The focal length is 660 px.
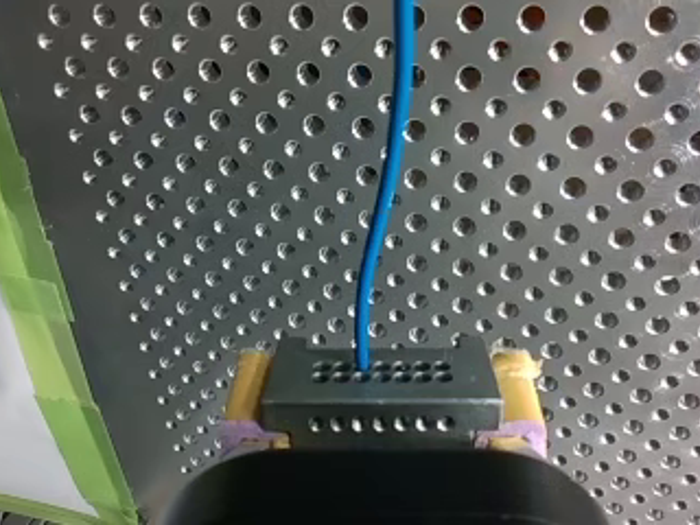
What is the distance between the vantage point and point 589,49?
0.22m

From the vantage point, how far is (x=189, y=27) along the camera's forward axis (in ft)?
0.83

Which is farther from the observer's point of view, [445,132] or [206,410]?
[206,410]

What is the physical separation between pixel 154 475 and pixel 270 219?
0.23m

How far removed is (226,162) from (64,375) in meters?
0.19

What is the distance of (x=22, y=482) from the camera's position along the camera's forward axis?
484 millimetres

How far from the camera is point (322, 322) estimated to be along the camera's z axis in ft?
1.04

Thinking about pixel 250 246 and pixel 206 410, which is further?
pixel 206 410

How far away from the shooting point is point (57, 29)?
0.885ft

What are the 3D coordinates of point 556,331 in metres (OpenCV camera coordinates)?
(0.090, 0.030, 0.283)

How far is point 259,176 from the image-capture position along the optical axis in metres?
0.28

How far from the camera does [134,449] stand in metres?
0.42

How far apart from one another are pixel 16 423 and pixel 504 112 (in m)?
0.38

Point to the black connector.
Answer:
(375,394)

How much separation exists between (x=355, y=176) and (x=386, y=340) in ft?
0.28

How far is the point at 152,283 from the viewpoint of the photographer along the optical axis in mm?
334

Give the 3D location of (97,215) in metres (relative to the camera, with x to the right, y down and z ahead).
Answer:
(-0.119, -0.022, 0.319)

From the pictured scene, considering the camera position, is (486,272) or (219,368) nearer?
(486,272)
